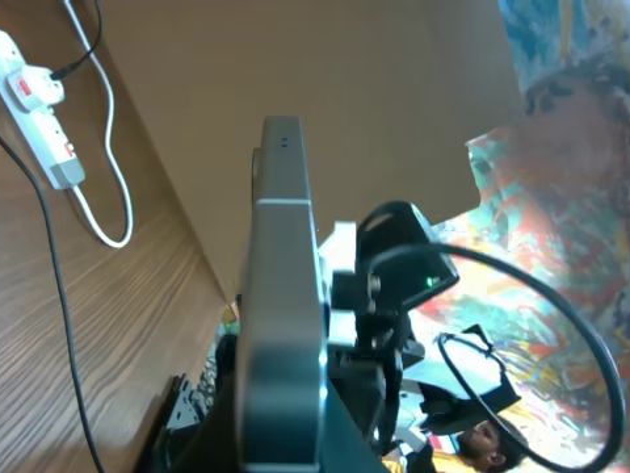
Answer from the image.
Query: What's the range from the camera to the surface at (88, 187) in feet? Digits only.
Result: 2.0
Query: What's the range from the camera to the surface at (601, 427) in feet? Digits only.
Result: 9.7
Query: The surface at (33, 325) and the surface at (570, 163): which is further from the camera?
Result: surface at (570, 163)
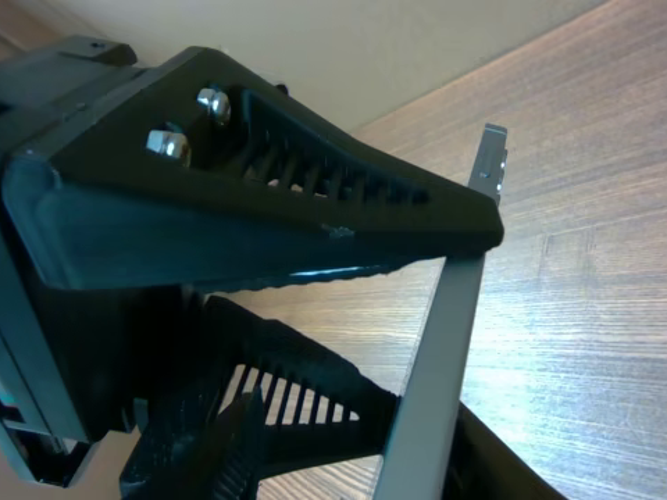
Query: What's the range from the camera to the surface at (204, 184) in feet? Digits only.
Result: 0.2
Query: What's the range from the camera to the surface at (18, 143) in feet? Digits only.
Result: 0.2
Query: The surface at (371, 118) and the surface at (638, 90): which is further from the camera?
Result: surface at (371, 118)
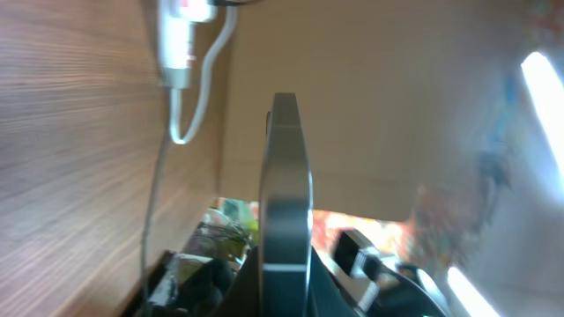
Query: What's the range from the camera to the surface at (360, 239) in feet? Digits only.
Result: 1.1
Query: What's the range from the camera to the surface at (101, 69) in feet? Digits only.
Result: 1.0
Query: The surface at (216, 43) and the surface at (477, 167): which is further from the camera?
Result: surface at (477, 167)
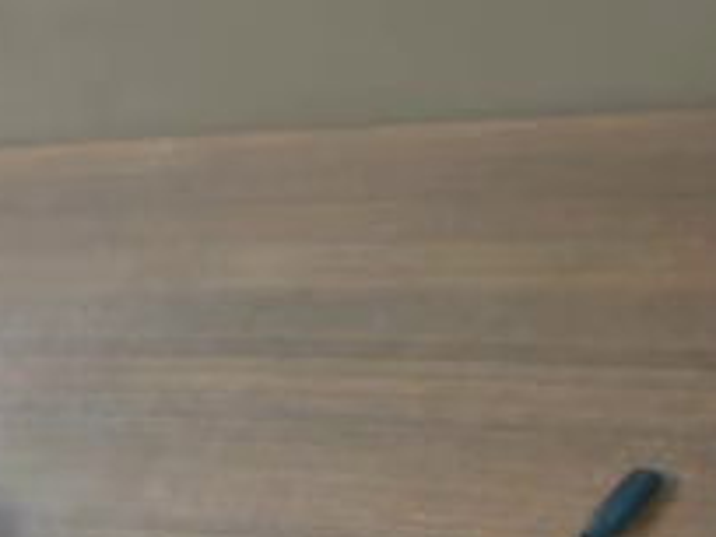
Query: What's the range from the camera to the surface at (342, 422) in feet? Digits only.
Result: 1.4
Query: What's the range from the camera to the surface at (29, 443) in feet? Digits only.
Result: 1.5
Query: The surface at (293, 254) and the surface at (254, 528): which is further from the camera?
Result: surface at (293, 254)
